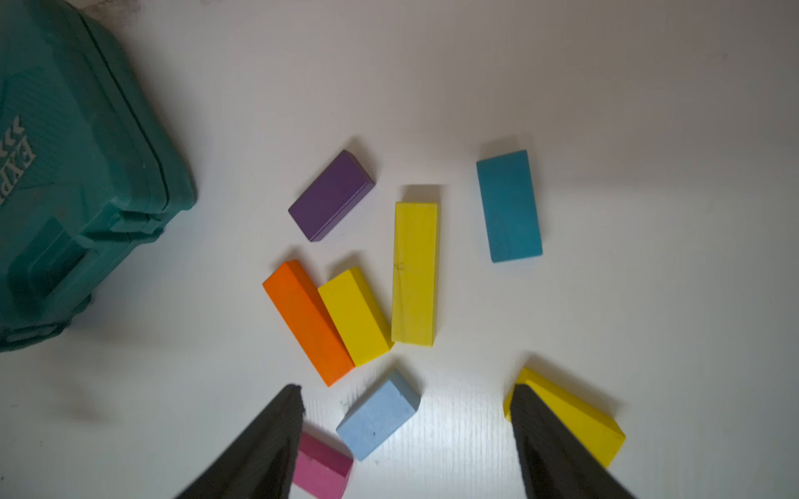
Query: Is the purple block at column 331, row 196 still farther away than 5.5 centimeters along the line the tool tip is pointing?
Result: Yep.
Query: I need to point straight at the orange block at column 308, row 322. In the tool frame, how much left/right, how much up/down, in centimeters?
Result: Left: 7.2 centimeters and down: 5.3 centimeters.
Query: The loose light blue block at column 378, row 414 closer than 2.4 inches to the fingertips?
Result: Nope.
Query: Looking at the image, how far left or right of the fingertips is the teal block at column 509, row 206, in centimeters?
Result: Right: 6.5 centimeters.
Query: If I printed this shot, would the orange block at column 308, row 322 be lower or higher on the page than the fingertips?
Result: Higher.
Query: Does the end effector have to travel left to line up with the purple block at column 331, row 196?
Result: Yep.
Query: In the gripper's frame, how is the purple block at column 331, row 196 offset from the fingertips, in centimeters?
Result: Left: 5.1 centimeters, up: 3.0 centimeters and forward: 12.9 centimeters.
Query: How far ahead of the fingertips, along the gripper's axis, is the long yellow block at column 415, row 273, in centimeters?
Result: 9.8 centimeters.
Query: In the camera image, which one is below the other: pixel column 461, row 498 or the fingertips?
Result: Pixel column 461, row 498.
